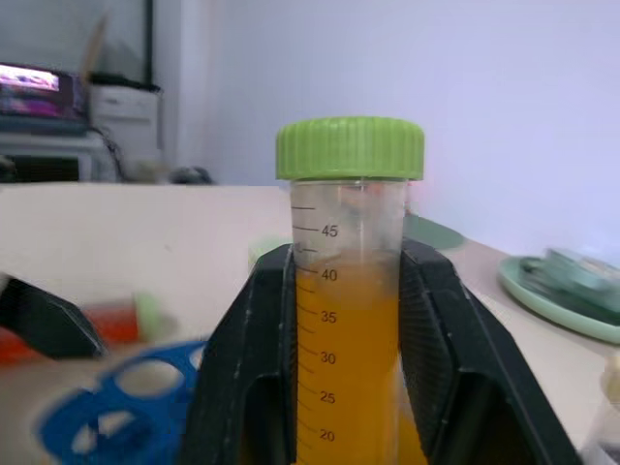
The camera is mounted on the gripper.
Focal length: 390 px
The green cap seen at x=358, y=145 is approximately one centimetre in width.
From one end to the other, the green cap seen at x=358, y=145 is roughly three centimetres.
Looking through the camera, the green cap seen at x=358, y=145 is about seven centimetres away.
